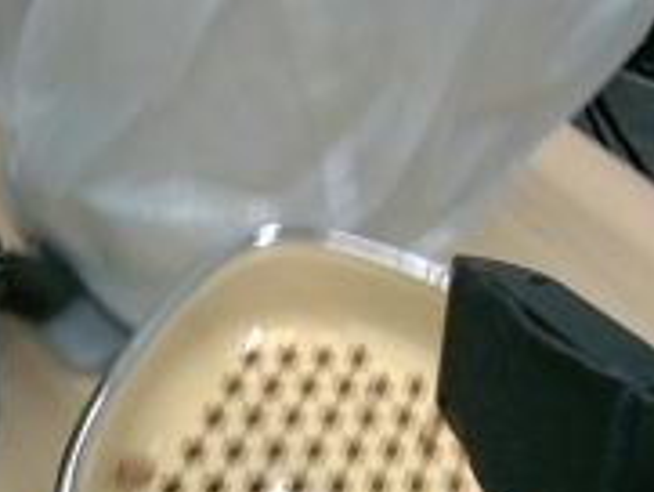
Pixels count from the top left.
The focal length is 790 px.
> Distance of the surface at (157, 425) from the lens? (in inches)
It's about 8.0 in away.
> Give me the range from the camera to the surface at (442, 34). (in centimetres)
Around 22.7 cm.
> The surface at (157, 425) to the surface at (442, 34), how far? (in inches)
About 5.2 in apart.
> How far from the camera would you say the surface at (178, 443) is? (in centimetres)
Roughly 20.5 cm from the viewpoint.
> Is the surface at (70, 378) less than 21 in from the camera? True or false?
True.
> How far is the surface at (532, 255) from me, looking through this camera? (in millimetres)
Approximately 475 mm.
